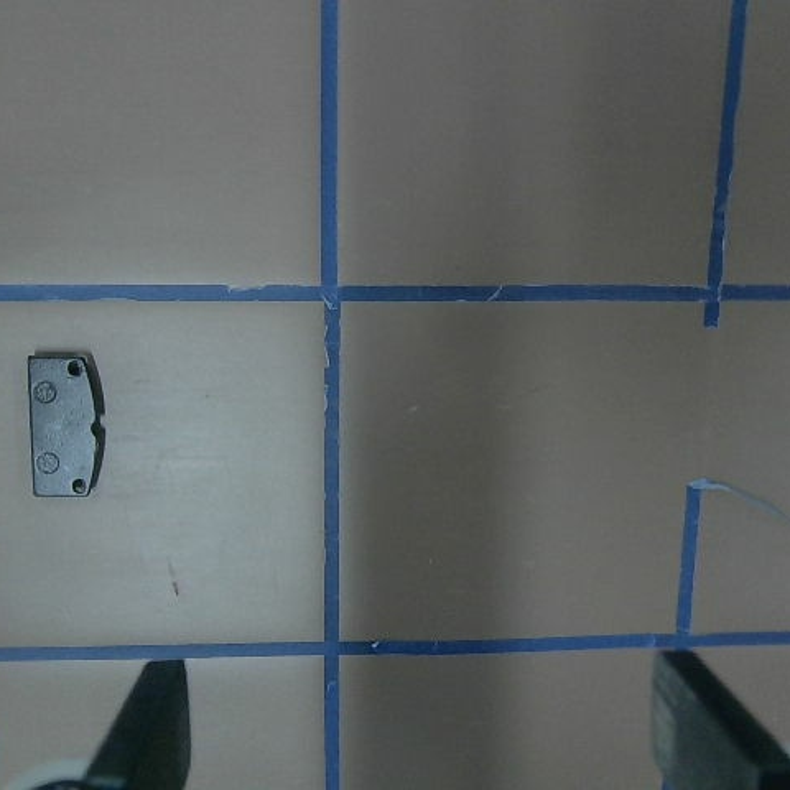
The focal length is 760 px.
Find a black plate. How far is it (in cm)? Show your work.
Location: (66, 422)
Edges: (66, 353), (66, 497)
Apparent size = 497 − 353 = 144 px
True size ≈ 9.2 cm
Depth = focal length × true size / apparent size = 760 × 9.2 / 144 = 48.6 cm
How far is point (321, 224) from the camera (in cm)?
46.8
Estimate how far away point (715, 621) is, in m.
0.524
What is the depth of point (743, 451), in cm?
50.3
